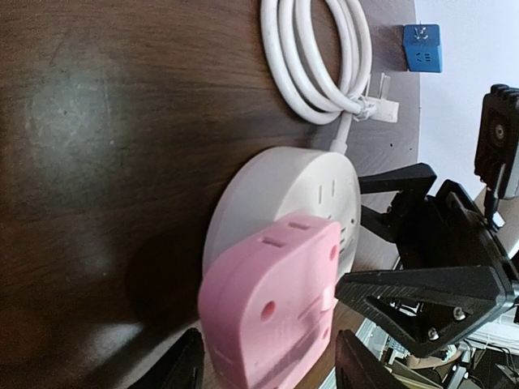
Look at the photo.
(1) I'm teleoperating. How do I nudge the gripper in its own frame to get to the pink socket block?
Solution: Go 0.001 m to the left, 0.038 m up and 0.014 m back.
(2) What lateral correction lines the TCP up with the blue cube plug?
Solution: 0.230 m to the right.
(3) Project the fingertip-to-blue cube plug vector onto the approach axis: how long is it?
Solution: 0.324 m along the approach axis.
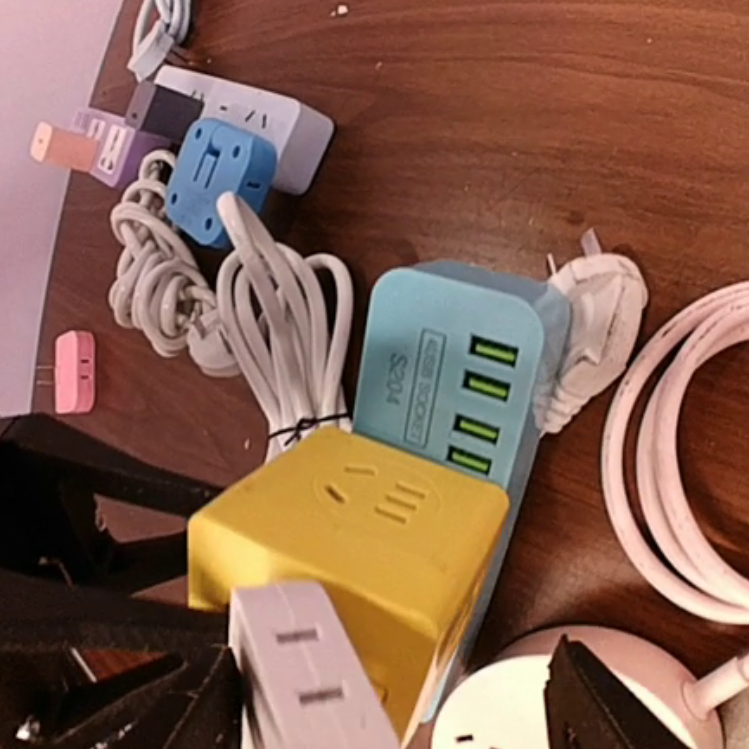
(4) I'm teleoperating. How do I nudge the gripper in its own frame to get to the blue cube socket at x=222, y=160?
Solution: Go 0.079 m to the left, 0.072 m up and 0.209 m forward.
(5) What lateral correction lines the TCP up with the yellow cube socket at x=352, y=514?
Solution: 0.009 m to the left.
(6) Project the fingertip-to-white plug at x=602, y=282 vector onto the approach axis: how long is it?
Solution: 0.099 m along the approach axis.
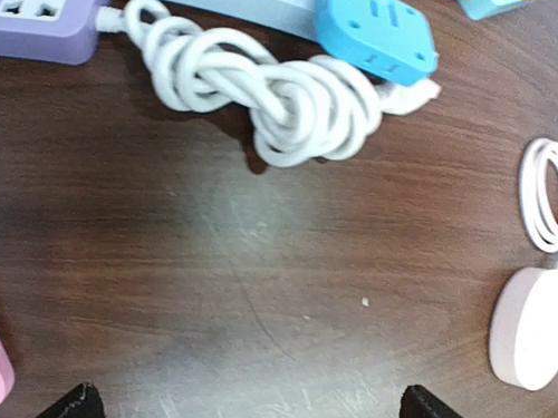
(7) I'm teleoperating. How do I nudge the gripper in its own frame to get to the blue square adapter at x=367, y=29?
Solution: Go 0.055 m to the right, 0.103 m up and 0.118 m forward.
